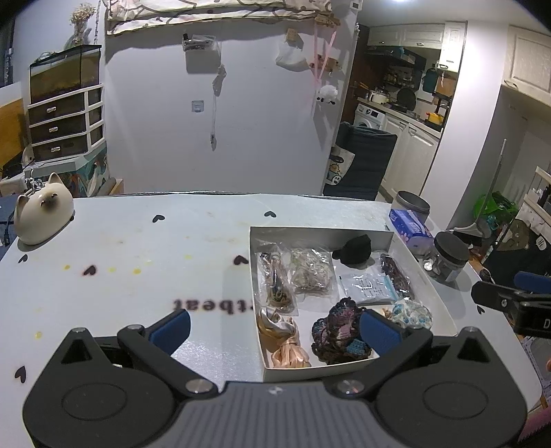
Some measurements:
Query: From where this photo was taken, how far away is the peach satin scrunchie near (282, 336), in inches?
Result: around 12.5 inches
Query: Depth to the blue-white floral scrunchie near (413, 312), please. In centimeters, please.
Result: around 34.7 centimeters
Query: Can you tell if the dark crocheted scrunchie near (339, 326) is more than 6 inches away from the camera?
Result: yes
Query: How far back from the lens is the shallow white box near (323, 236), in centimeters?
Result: around 49.7 centimeters
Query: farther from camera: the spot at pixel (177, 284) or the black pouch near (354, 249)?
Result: the black pouch near (354, 249)
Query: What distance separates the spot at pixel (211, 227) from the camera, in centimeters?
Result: around 52.8 centimeters
